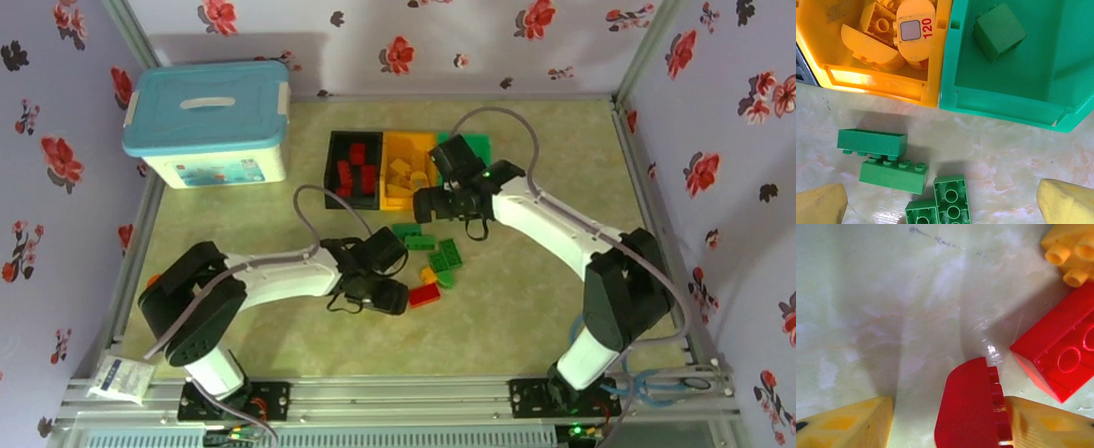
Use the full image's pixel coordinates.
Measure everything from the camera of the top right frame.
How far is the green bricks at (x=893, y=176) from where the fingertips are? around 103 mm
